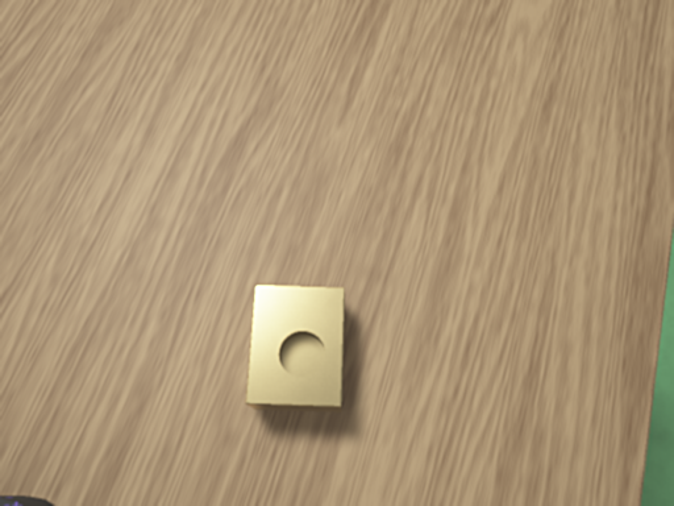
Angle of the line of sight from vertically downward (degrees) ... 21
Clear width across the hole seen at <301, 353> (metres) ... 0.024
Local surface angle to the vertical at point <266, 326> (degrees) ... 90
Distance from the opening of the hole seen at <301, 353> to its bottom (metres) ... 0.010
